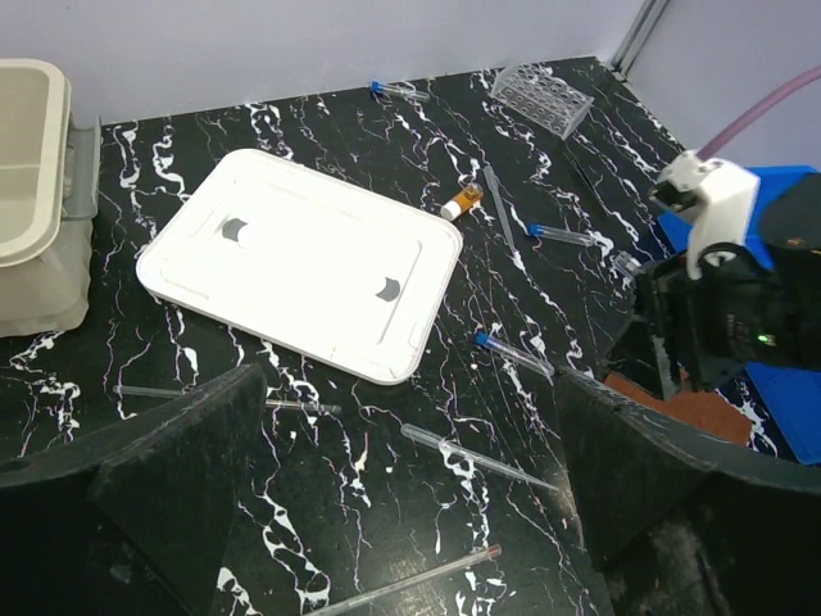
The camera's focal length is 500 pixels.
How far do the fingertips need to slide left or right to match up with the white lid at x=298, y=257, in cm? left: 12.3cm
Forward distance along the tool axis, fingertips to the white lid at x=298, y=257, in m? 0.311m
